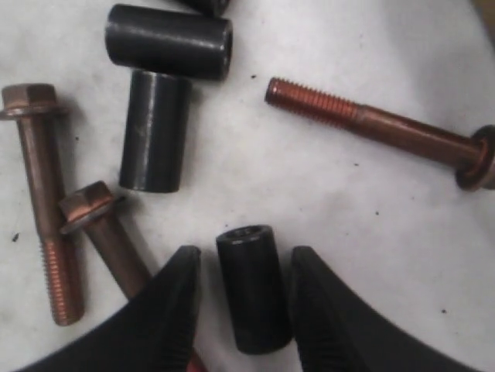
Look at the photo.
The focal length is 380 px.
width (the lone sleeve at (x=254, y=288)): 1.7 cm
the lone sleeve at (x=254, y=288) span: 3.7 cm
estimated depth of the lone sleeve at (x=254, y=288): 11.0 cm
